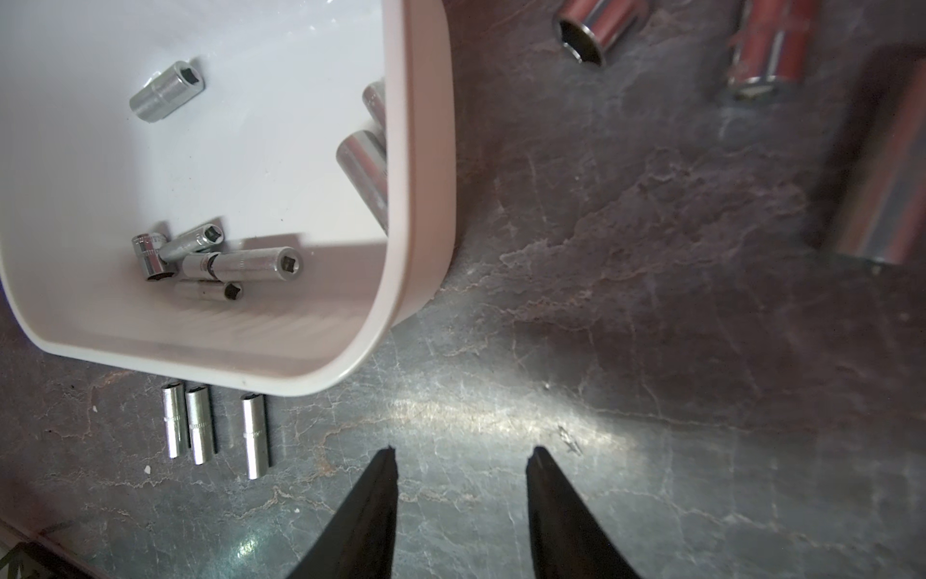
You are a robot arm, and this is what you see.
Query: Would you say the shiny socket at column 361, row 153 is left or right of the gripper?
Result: left
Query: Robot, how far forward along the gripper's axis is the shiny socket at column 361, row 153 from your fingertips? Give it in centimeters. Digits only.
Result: 8.8
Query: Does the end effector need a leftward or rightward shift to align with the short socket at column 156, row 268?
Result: left
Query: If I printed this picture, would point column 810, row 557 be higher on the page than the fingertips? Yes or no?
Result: No
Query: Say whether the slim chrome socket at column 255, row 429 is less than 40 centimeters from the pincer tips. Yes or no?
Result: Yes
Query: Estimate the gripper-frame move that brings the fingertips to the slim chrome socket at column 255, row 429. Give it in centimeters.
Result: left: 12.1; down: 7.0; forward: 7.4
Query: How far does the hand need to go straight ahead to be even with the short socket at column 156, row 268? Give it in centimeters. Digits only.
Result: 12.2
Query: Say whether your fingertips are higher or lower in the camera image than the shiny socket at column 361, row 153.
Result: Lower
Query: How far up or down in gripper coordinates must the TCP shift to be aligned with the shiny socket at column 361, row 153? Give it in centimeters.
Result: up: 7.2
